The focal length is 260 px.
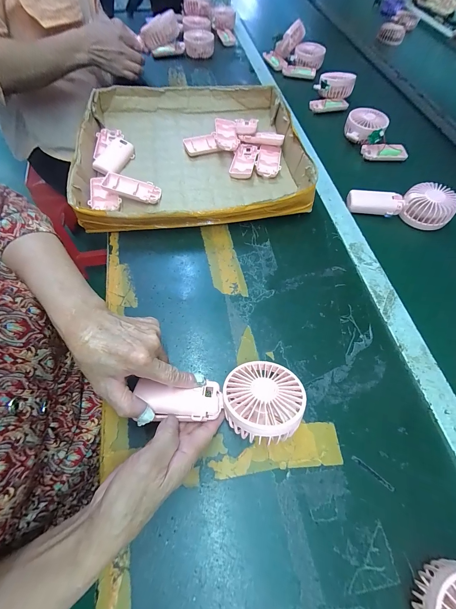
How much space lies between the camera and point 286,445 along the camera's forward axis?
0.30 m

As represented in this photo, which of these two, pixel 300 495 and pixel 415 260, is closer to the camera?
pixel 300 495

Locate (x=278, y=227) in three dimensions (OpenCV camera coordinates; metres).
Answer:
(0.092, -0.141, 0.471)

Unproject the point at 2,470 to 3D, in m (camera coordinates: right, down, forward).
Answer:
(-0.174, 0.128, 0.198)

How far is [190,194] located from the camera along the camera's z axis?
0.49 meters

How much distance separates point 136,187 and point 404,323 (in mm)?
500

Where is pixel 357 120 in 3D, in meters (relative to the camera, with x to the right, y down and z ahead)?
(0.302, -0.428, 0.597)

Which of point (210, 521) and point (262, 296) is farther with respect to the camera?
point (262, 296)

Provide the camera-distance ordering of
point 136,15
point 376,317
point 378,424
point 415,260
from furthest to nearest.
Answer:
point 136,15, point 415,260, point 376,317, point 378,424

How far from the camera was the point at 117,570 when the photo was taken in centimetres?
23.9

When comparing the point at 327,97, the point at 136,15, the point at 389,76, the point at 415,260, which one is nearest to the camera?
the point at 415,260

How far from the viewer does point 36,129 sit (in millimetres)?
703

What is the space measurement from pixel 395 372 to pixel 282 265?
220mm

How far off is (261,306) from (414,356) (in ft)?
0.72

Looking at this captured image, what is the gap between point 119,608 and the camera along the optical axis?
22.9cm

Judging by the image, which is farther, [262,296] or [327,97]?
[327,97]

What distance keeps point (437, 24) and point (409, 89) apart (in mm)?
777

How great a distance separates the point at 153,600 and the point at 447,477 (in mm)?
331

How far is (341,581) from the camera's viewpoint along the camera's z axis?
0.25m

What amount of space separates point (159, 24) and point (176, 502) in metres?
0.97

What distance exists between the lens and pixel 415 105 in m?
0.73

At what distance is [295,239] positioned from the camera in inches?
17.85

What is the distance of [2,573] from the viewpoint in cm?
20.5
